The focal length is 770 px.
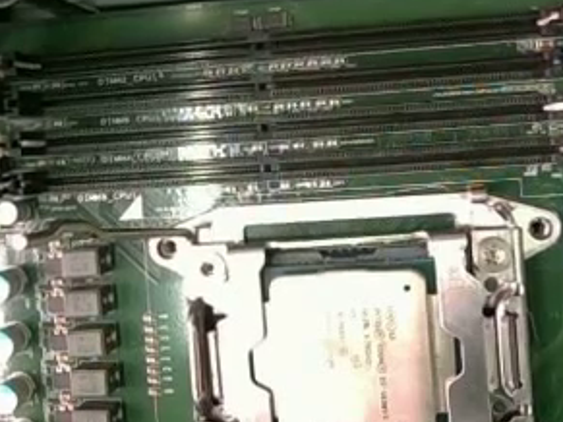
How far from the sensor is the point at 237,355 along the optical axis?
0.195 meters

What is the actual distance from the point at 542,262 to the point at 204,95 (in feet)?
0.307

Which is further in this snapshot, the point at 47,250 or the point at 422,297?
the point at 47,250

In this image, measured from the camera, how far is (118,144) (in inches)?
7.87

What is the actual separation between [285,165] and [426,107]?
38 mm

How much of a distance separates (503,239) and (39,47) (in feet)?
0.422

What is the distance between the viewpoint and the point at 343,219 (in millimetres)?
192

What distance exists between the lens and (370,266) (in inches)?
7.37

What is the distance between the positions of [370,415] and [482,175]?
0.064 m

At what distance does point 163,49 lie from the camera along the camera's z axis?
196 mm

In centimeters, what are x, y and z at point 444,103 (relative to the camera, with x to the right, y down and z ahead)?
(4.0, -2.6, 18.5)

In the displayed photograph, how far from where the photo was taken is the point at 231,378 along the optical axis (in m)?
0.196

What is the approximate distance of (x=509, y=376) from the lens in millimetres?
184

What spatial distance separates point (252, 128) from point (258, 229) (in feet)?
0.084

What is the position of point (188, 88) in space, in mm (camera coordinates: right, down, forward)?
(-24, -32, 195)

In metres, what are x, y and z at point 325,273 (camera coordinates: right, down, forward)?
(0.011, 0.015, 0.188)

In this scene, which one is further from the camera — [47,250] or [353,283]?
[47,250]

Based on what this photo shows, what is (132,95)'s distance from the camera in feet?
0.649

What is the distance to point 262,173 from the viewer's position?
0.638 feet

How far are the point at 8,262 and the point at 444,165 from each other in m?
0.118
